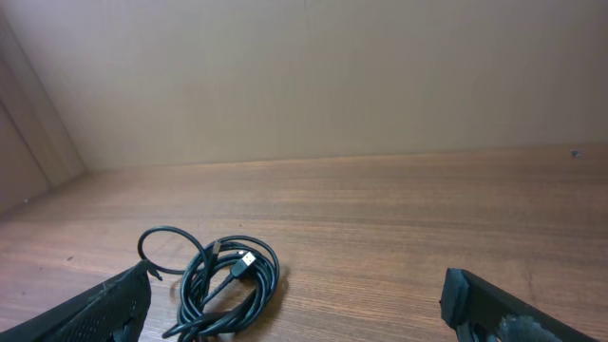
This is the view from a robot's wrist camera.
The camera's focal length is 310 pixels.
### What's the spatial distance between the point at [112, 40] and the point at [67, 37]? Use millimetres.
146 mm

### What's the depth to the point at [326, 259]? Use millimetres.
381 mm

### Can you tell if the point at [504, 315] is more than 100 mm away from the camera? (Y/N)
N

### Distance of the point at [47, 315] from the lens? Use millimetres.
62 mm

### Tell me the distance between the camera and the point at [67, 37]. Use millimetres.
764 mm

